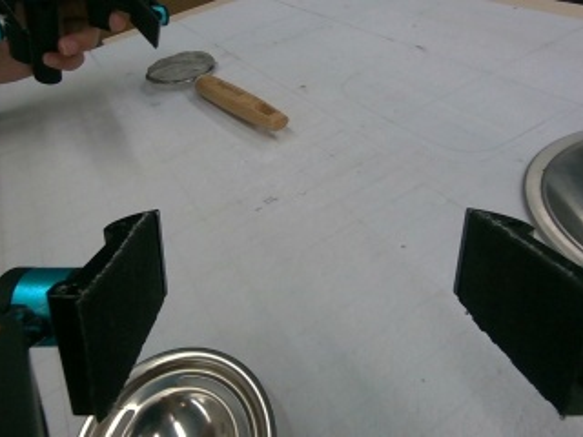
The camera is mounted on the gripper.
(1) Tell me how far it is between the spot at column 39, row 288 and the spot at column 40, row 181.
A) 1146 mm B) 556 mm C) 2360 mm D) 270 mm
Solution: D
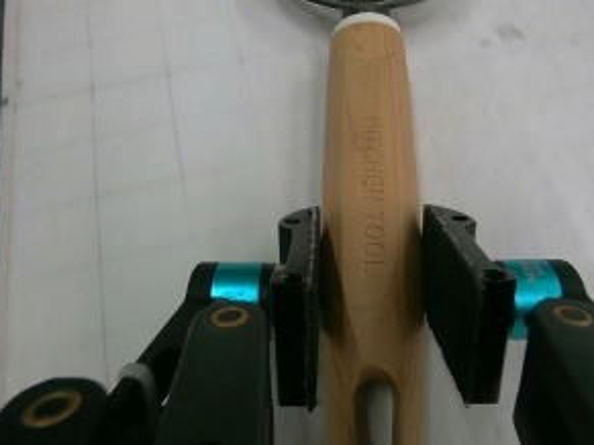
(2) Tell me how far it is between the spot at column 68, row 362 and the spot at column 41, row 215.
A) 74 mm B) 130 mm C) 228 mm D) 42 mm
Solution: D
